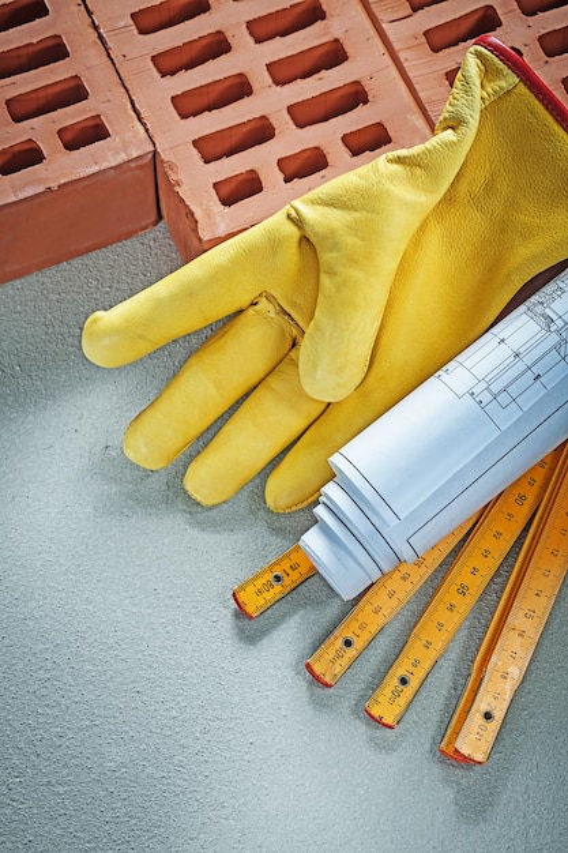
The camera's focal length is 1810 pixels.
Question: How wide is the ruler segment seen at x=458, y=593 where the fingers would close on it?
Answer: I'd say 1.7 cm.

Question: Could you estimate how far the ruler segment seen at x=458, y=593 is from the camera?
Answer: Roughly 82.9 cm.

